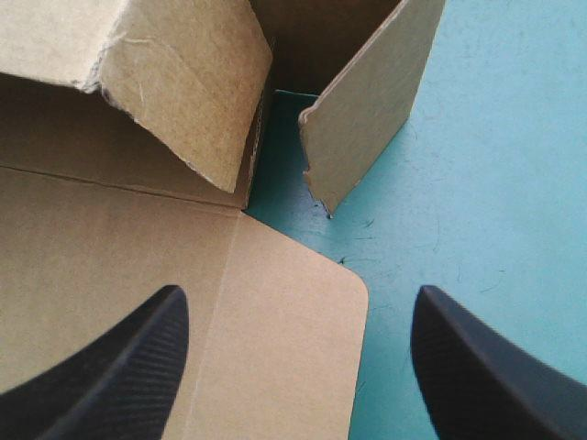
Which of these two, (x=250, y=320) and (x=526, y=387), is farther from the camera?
(x=250, y=320)

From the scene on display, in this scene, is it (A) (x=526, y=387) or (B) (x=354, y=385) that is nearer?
(A) (x=526, y=387)

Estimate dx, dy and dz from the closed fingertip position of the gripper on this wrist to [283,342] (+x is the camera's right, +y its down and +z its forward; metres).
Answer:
(-0.007, 0.062, 0.174)

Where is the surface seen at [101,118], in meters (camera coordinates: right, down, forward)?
(-0.146, -0.061, 0.349)

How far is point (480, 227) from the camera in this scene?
30.5 cm

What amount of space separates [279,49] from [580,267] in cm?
23.5

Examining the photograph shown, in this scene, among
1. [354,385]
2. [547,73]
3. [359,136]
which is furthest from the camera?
[547,73]

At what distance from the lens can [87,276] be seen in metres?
0.319

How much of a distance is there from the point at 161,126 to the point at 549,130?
0.272m

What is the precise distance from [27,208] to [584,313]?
1.263ft

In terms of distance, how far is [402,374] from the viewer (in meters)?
0.285

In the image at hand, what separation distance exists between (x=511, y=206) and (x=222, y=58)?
8.51 inches

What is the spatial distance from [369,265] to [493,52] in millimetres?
185

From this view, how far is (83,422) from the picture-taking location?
0.066 meters

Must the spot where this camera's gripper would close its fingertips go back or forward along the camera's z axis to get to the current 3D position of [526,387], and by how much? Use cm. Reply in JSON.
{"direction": "back", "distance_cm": 4.8}

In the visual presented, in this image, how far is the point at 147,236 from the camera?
12.72 inches

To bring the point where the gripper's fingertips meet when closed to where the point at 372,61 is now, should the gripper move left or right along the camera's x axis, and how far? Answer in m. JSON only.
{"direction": "right", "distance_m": 0.032}

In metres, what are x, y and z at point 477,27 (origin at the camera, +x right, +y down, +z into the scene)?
(0.139, -0.129, 0.345)

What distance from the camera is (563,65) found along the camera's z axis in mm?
330

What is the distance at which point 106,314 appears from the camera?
1.019 feet

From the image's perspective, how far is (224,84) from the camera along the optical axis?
0.701 ft

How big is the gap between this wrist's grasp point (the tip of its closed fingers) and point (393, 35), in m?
0.125

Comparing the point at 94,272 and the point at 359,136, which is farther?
the point at 94,272

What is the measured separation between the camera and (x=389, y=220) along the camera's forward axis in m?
0.312

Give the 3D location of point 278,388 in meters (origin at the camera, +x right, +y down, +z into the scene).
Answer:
(-0.009, 0.120, 0.289)

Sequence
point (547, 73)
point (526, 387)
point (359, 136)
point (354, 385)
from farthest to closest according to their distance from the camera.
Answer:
point (547, 73) > point (354, 385) > point (359, 136) > point (526, 387)

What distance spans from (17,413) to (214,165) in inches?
6.30
